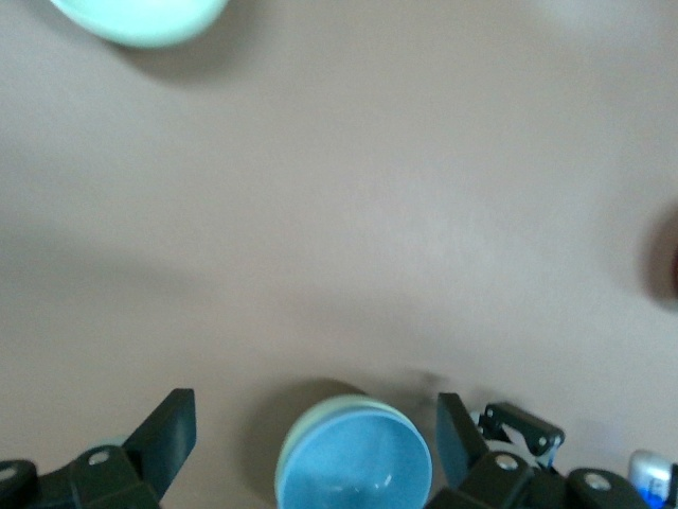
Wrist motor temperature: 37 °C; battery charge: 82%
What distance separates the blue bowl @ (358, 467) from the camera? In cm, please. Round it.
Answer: 38 cm.
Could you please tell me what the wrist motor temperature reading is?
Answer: 37 °C
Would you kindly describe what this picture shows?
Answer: A black robot gripper is over a pale, plain surface with a blue-lined round container between its fingers, part of a mint-green object at the top left, and a dark object just visible at the right edge.
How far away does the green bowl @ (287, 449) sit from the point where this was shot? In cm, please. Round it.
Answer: 34 cm.
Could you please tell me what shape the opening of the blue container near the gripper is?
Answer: The opening of the blue container is round.
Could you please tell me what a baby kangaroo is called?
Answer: A baby kangaroo is called a joey.
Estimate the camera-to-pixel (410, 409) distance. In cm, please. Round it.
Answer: 42 cm.
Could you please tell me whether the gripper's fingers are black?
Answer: Yes, they are black.
